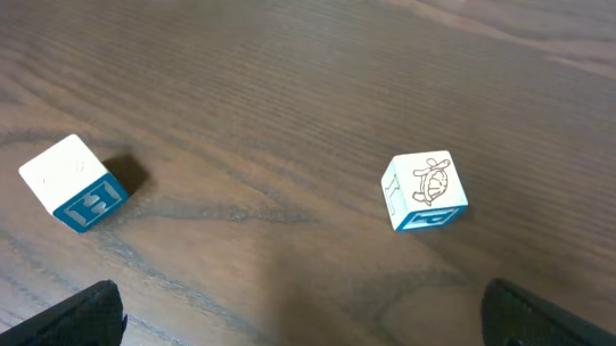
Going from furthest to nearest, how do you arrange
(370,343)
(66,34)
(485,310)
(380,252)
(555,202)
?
(66,34), (555,202), (380,252), (370,343), (485,310)

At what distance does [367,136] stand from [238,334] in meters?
0.130

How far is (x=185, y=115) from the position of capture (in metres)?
0.221

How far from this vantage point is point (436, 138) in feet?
0.740

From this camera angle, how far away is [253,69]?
241 millimetres

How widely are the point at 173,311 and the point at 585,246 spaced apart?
215 mm

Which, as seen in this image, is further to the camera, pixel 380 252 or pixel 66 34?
pixel 66 34

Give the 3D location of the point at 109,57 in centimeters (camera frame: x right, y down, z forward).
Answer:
(-13.1, -7.6, 23.8)

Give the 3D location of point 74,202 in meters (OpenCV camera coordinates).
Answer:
(-0.107, 0.013, 0.165)

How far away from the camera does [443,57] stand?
0.258 metres

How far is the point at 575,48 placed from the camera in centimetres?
27.1

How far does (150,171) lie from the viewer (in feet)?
0.664

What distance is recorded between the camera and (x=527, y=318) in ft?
0.242

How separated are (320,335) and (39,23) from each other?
27.5cm

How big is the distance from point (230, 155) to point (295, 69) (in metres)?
0.076

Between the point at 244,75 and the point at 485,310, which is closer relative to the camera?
the point at 485,310

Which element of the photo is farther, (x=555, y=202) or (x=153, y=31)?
(x=153, y=31)

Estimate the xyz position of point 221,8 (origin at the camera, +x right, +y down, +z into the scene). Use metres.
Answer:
(-0.063, -0.120, 0.266)

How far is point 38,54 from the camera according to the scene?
23.6 centimetres

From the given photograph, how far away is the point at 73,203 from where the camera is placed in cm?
16.5

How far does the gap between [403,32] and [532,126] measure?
10.7cm

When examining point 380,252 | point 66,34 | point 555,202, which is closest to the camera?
point 380,252

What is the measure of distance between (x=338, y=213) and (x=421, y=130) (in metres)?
0.077
